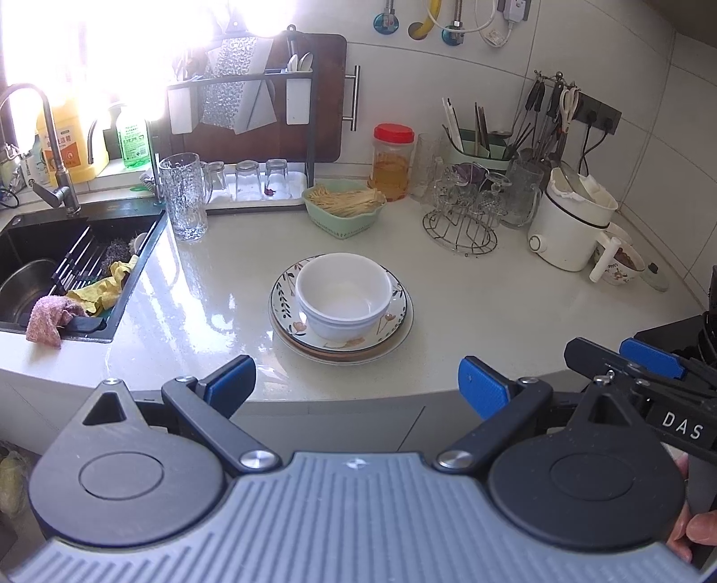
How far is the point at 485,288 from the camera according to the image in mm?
574

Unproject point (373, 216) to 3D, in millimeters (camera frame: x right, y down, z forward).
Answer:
(28, -122, 624)

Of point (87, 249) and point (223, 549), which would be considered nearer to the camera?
point (223, 549)

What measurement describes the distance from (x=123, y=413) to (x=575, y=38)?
3.522ft

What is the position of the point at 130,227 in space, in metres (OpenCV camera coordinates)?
(-0.536, -0.128, 0.655)

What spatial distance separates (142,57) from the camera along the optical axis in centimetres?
55.2

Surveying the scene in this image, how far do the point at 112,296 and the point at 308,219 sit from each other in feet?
1.414

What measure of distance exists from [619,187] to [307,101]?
1.126 metres

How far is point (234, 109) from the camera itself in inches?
20.99

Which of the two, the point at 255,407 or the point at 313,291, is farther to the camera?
the point at 313,291

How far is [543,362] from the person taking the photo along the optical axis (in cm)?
45.7

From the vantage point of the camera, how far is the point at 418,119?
2.422 ft

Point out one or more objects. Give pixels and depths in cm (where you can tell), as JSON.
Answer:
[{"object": "white cooker", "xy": [569, 224], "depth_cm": 57.9}, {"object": "red-lidded jar", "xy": [392, 162], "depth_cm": 71.8}, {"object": "wire glass rack", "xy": [462, 224]}, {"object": "black sink", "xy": [67, 265]}, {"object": "white bowl", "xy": [343, 298], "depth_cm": 46.8}, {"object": "green basket", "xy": [343, 206], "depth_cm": 61.1}]

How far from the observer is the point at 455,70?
2.155ft

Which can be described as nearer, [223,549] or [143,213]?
[223,549]

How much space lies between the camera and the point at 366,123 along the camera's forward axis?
0.731 m

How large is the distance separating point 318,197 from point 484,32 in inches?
22.14

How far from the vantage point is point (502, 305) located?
54.4 centimetres
